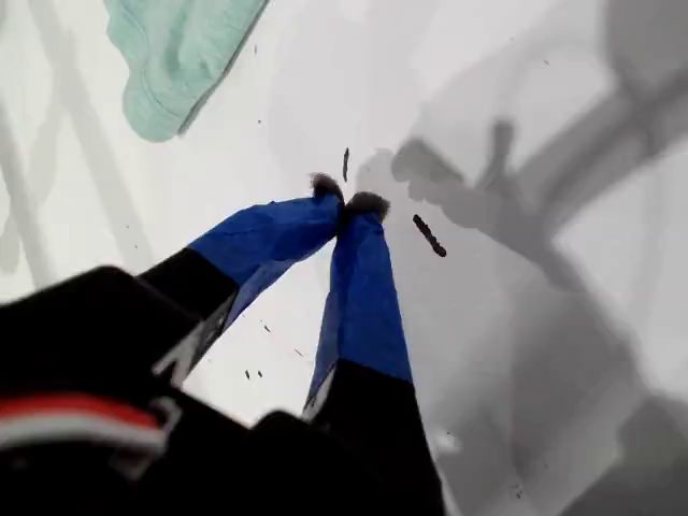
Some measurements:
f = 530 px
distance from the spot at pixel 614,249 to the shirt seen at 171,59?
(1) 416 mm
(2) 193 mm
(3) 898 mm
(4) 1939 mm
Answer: (2) 193 mm
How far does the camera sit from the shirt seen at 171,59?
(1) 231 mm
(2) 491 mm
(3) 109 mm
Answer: (1) 231 mm
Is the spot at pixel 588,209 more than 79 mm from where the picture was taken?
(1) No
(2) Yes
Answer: (2) Yes
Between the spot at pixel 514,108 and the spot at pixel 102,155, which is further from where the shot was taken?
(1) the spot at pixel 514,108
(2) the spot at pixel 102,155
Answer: (2) the spot at pixel 102,155
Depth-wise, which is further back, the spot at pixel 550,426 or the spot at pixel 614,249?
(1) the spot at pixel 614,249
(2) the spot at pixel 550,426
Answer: (2) the spot at pixel 550,426
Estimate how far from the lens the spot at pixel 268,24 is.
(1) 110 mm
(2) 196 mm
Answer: (2) 196 mm
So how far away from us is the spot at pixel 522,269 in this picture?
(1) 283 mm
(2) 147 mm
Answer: (2) 147 mm
